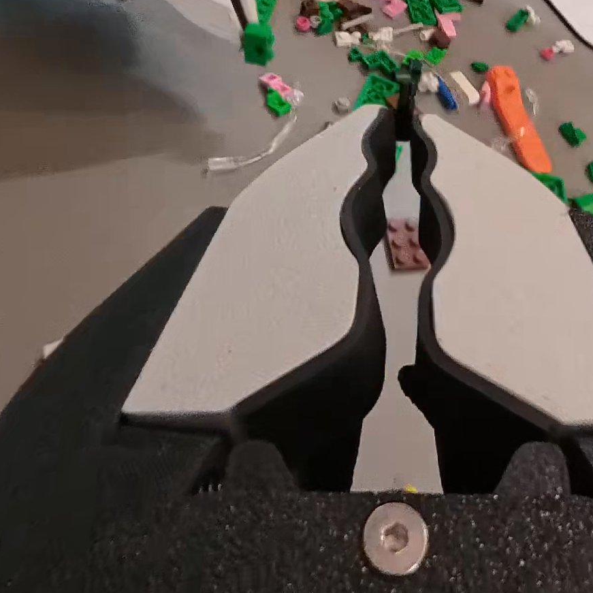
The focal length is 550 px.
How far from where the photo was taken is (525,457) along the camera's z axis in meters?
0.061

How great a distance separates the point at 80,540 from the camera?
0.064m

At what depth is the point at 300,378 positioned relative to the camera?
2.84 inches

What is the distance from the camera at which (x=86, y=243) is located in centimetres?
22.0

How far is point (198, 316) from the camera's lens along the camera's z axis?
8.1 cm

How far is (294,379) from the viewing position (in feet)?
0.237

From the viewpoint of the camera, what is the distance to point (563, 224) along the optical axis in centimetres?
8.5

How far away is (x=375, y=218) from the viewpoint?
0.347ft
